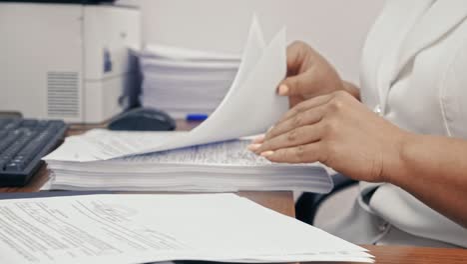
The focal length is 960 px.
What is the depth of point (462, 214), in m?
1.201
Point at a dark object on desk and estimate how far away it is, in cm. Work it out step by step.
Pixel: (143, 121)
Edges: (110, 122), (174, 120)
Size in the image = sqrt((174 - 110)**2 + (122 - 120)**2) = 64 px
Real size ~ 10.5 cm
Distance from the camera = focal length * real size / size in the image = 960 * 10.5 / 64 = 157.5 cm
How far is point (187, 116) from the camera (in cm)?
189.3
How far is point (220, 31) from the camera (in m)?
2.155
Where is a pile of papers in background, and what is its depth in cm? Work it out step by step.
Pixel: (185, 79)
Edges: (143, 79), (233, 79)
Size in the image = 233 - 143 = 90 px
Real size ~ 17.5 cm
Distance from the camera = focal length * real size / size in the image = 960 * 17.5 / 90 = 186.7 cm
